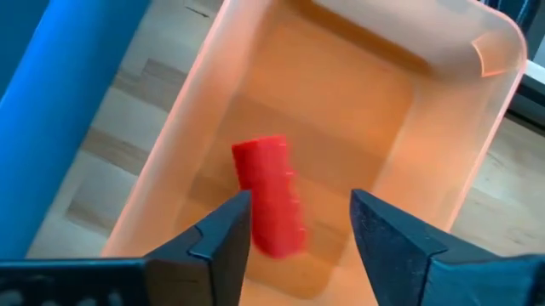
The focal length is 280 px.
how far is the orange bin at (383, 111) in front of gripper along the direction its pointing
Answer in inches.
about 3.3 in

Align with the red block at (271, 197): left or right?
left

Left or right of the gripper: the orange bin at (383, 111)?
right

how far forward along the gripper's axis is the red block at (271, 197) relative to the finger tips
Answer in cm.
about 3.1 cm

